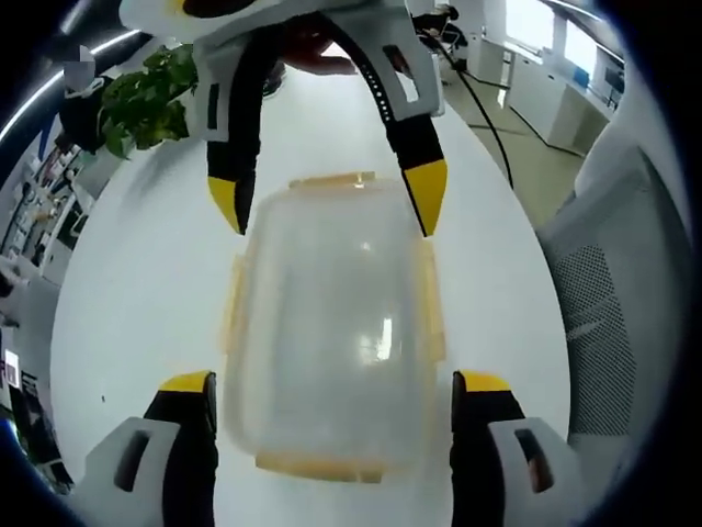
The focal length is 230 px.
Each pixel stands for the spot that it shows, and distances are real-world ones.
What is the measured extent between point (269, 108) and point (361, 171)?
1.135ft

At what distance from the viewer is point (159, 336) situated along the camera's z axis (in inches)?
8.14

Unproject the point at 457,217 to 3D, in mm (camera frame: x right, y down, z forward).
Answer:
(114, -50, 215)

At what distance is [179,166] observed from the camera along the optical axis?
1.265 ft

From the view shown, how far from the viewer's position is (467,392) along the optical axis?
76mm

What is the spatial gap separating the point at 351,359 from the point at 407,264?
0.094 m

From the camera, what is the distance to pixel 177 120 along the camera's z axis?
1.047 feet

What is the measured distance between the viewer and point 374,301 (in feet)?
0.622

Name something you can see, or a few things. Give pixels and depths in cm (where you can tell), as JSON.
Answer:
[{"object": "table", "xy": [143, 296]}, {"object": "food container", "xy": [332, 329], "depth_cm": 18.4}]

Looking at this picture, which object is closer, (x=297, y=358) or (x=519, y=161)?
(x=297, y=358)

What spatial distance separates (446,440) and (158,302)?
350mm

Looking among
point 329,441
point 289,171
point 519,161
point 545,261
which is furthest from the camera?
point 519,161

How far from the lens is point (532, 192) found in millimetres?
1167

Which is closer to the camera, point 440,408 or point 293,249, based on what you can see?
point 440,408

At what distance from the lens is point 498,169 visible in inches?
9.45

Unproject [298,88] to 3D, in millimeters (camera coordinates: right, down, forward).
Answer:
(-119, -448, 450)

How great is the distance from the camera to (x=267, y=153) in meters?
0.317

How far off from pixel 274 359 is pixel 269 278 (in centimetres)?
7.7
